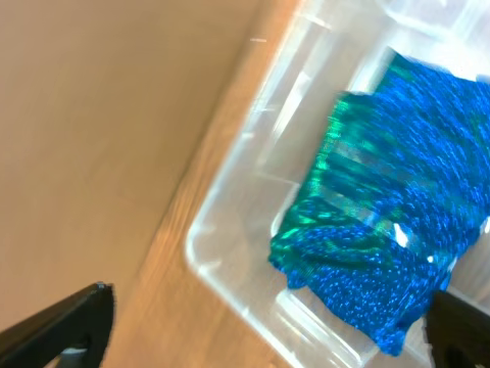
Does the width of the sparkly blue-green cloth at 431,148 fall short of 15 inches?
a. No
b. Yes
b.
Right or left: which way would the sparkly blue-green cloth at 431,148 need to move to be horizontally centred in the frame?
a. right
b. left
b.
